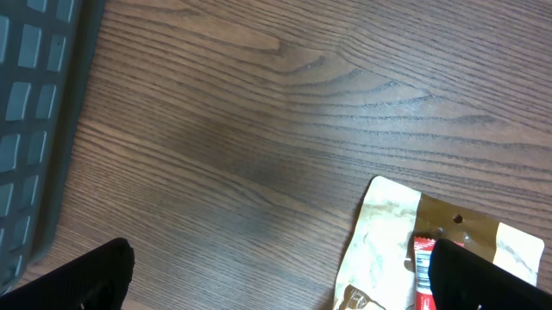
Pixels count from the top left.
Prompt: Let me know the depth of the point at x=344, y=246. (in millimeters) Digits only.
Response: 253

Prompt: Let me know the depth of the point at x=386, y=154. (in millimeters) Digits only.
Response: 239

Prompt: Let me know the depth of the point at x=95, y=68. (in millimeters) Digits only.
Response: 251

